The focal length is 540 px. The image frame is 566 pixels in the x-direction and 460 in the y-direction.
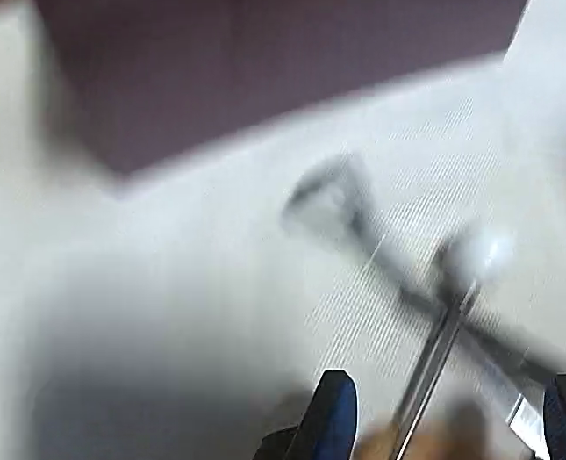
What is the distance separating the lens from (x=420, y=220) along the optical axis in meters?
0.181

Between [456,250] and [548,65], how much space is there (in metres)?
0.112

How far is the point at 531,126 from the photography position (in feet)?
0.655

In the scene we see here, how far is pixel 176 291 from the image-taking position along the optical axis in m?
0.175

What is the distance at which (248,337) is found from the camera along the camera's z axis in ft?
0.544

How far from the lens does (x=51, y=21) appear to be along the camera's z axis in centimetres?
12.7

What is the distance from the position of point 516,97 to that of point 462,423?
0.138 m

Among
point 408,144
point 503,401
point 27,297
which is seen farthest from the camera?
point 408,144

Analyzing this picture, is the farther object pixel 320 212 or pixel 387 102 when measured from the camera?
pixel 387 102

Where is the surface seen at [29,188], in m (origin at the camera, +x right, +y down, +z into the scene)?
(-0.104, -0.016, 0.200)

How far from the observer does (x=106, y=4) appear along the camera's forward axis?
0.429 ft

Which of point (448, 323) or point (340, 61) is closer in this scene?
point (448, 323)

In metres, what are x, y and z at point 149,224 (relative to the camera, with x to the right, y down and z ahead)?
(-0.048, -0.002, 0.189)

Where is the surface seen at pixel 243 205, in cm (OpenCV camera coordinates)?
(-1.4, -0.8, 19.0)

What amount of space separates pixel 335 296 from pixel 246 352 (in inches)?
1.32

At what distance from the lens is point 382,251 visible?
17.7cm

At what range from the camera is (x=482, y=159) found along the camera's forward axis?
19.3 cm

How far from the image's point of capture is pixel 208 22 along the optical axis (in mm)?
151

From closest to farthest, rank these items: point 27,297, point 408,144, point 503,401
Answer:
point 503,401 → point 27,297 → point 408,144

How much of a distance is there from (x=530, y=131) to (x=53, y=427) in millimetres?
206

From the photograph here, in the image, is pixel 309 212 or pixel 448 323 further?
pixel 309 212

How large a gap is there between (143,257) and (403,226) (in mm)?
90

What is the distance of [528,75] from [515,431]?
6.11 inches
